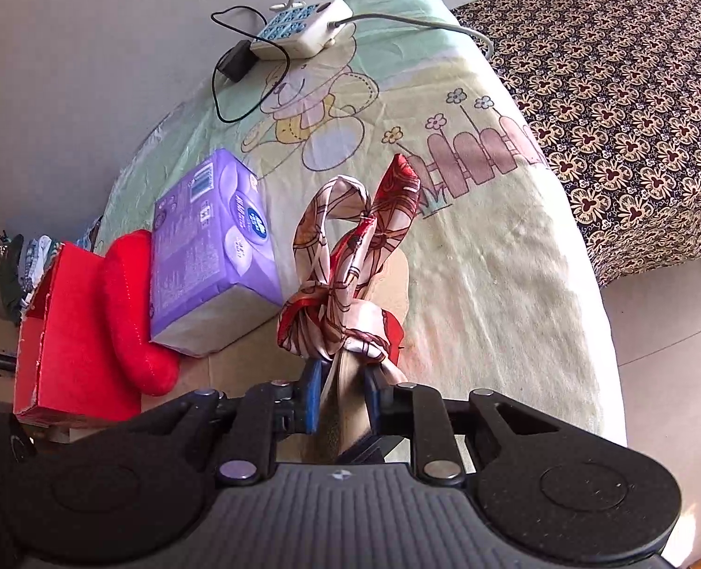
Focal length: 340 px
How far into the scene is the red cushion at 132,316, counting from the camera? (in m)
Depth: 0.245 m.
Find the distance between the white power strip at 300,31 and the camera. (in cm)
Looks like 33.6 cm.
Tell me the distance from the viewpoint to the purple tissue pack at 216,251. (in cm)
21.9 cm.
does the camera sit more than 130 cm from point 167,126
No
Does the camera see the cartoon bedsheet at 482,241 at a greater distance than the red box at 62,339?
No
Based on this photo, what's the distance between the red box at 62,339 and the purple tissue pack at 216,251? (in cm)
I get 22.6 cm.
